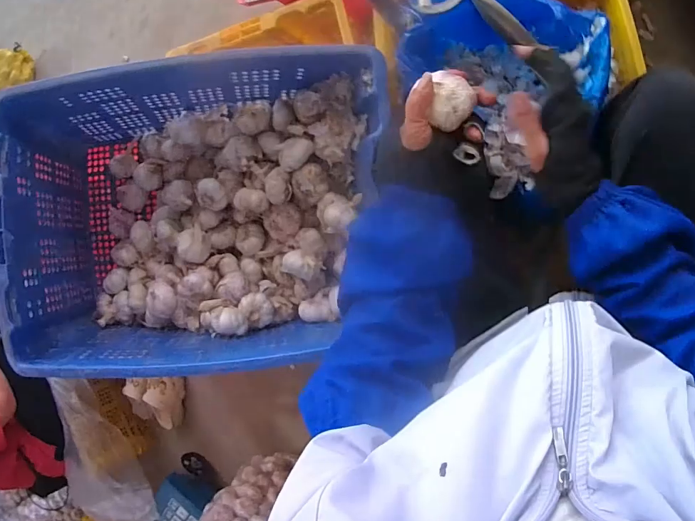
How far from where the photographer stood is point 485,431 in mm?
236

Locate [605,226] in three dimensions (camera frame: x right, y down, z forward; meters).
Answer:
(0.211, -0.023, 0.316)

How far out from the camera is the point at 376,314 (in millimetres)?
388

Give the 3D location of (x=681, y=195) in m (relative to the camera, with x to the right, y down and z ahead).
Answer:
(0.334, -0.055, 0.344)

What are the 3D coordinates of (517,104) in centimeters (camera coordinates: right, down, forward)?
(13.8, -12.6, 32.1)

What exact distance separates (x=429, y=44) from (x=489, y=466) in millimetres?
485

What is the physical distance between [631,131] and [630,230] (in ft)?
0.53

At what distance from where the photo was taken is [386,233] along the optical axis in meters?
0.38

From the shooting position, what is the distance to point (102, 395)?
125.5cm

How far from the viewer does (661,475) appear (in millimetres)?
168

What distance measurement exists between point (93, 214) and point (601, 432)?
2.835 ft

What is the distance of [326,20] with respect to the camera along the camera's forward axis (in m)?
0.66

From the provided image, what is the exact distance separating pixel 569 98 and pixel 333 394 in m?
0.32

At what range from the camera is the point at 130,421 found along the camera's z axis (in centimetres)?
132.0

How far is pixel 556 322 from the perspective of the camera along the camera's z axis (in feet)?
0.90

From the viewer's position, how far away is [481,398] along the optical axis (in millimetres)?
253
